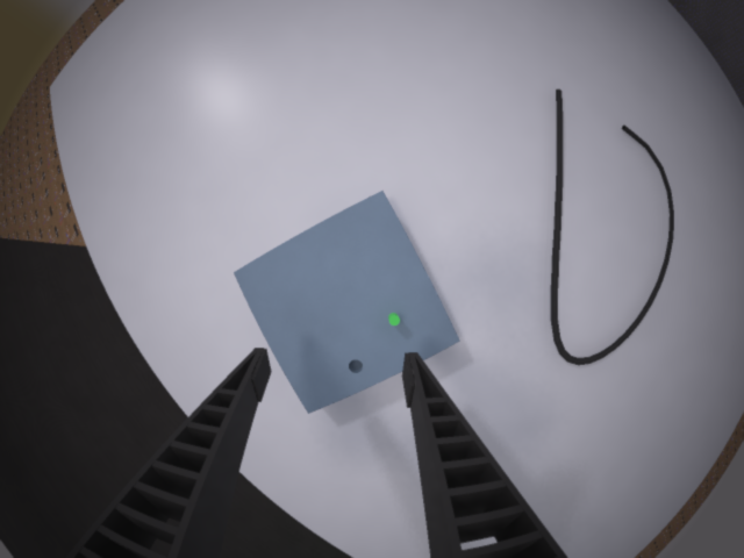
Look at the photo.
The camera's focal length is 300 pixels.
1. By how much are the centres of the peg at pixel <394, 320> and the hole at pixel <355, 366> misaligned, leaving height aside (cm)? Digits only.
3.5
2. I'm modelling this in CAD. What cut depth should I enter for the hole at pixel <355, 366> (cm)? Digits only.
0.7
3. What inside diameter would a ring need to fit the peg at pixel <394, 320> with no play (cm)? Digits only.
0.5
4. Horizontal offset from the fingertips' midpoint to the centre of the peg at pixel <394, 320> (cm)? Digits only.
3.1
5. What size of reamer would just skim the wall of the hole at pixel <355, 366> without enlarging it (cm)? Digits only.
0.8
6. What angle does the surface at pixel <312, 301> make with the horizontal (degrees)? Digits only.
0
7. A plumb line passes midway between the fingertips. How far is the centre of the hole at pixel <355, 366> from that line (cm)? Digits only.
1.4
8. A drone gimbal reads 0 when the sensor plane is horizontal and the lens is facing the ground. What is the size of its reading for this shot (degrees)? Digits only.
1
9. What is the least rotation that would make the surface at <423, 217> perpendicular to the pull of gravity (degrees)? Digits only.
0
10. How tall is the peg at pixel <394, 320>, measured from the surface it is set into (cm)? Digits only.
1.0
